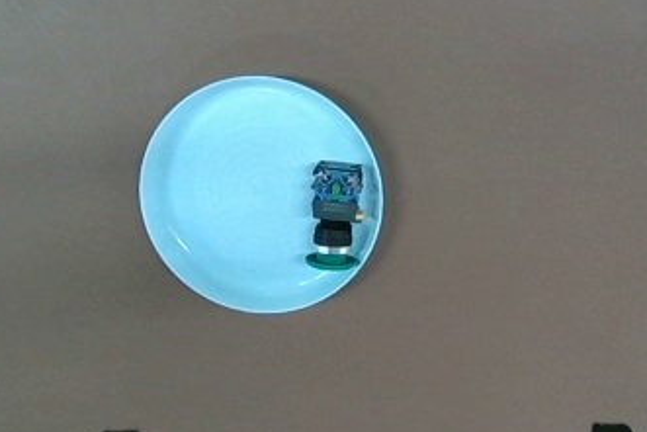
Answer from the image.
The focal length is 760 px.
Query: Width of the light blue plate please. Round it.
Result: About 18 centimeters
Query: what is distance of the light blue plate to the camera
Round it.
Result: About 58 centimeters
